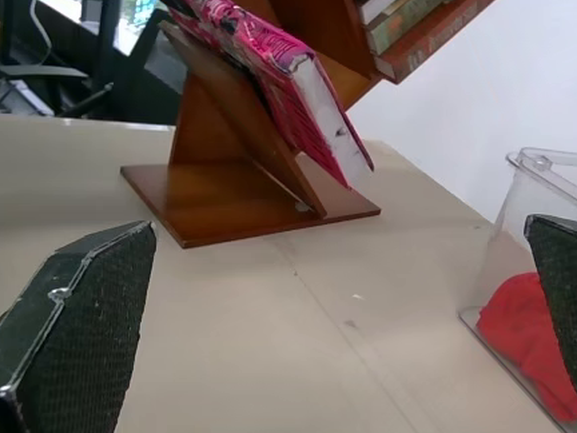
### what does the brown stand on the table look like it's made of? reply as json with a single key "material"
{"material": "wood"}

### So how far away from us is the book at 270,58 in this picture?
Approx. 35.4 cm.

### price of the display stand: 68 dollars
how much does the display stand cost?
the display stand costs 68 dollars.

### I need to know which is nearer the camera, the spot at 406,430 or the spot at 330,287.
The spot at 406,430.

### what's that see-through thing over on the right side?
it's a clear plastic container with something red inside.

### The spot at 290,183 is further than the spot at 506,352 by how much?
Approx. 14.6 cm.

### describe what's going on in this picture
a pale tabletop holds a brown stand with a pink and red book leaning on it, and more books sit on a shelf-like piece above. on the right there's a clear plastic container with something red in it. two dark gripper fingers poke in from the left and right edges.

